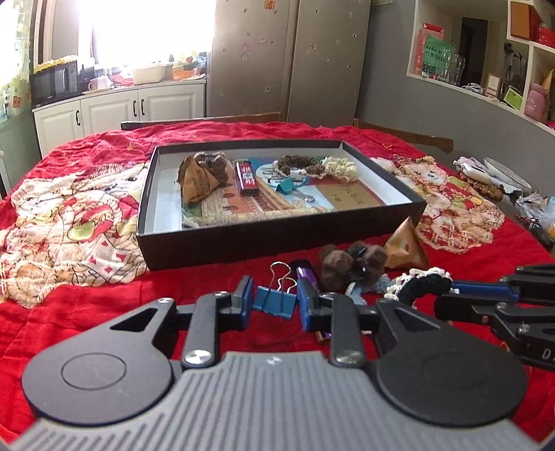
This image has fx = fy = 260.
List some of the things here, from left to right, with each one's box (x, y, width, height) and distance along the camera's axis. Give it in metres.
1. wooden chair: [120, 112, 162, 19]; 0.684 m
2. black shallow box: [137, 140, 289, 130]; 0.195 m
3. brown paper packet: [177, 156, 42, 48]; 0.280 m
4. brown fluffy hair tie: [194, 151, 35, 35]; 0.319 m
5. gray refrigerator: [207, 0, 163, 127]; 1.248 m
6. red small box: [235, 161, 24, 35]; 0.321 m
7. brown fluffy hair tie: [319, 241, 68, 52]; 0.199 m
8. wooden chair: [353, 118, 101, 35]; 0.839 m
9. brown paper packet: [384, 217, 45, 53]; 0.227 m

